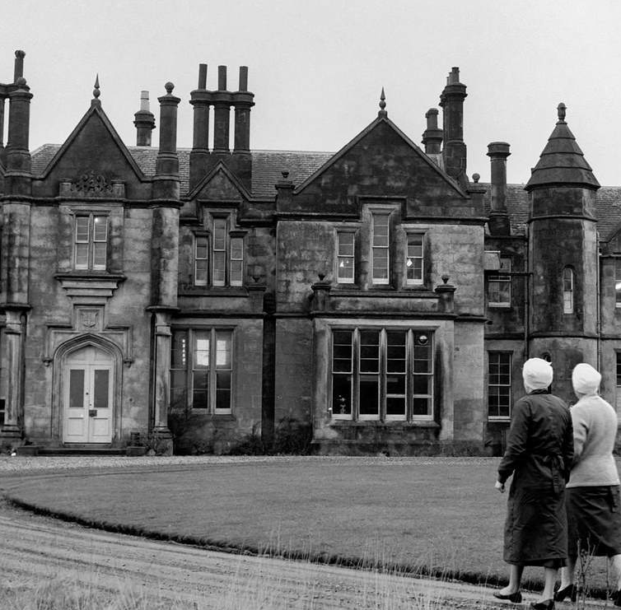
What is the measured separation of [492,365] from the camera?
4763 cm

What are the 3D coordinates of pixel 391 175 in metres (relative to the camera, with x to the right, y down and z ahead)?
(2.60, -4.15, 42.87)

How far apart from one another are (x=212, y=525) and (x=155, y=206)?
25954 millimetres

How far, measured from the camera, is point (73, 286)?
41.3m

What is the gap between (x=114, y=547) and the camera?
14964 mm

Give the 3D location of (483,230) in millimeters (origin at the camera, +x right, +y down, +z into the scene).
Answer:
(5543, -2381, 42867)

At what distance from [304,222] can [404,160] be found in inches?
150

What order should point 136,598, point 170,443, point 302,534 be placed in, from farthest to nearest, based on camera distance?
point 170,443
point 302,534
point 136,598

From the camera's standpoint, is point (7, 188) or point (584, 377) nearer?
point (584, 377)

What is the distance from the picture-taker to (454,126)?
46.9 m

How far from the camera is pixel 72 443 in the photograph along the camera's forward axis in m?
40.9

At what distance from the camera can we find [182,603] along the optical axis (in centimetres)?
1052

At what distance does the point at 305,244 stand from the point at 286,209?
1295mm

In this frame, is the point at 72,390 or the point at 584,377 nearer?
the point at 584,377

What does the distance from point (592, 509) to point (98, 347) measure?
31.6 meters

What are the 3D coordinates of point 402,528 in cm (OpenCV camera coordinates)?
(109, 265, 1596)

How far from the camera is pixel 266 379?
43592 millimetres

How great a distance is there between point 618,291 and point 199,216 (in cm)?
1528

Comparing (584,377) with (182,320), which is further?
(182,320)

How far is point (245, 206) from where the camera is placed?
147ft

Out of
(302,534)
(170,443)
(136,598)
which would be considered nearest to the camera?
(136,598)

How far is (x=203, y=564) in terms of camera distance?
44.1 ft

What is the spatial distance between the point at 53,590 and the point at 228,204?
33.9m
